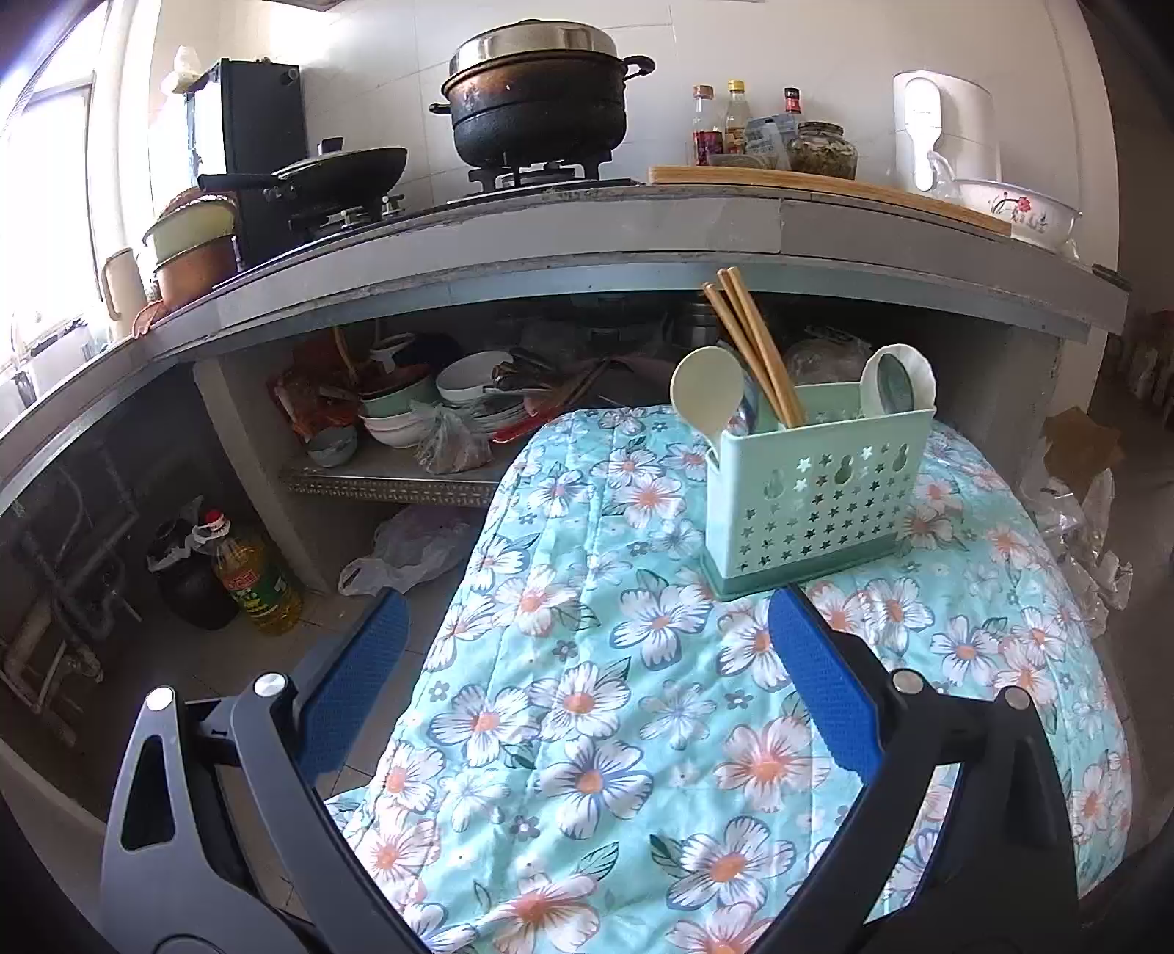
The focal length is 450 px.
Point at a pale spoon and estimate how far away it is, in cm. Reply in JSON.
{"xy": [709, 386], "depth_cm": 32.1}
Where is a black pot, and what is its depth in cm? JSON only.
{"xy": [540, 103], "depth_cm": 46.1}
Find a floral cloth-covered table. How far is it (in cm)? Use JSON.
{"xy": [624, 698], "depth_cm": 27.3}
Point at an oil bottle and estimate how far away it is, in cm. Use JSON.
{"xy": [250, 580], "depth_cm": 81.0}
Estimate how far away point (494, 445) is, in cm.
80.4
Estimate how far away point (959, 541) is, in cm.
32.1
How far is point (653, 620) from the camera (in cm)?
32.5
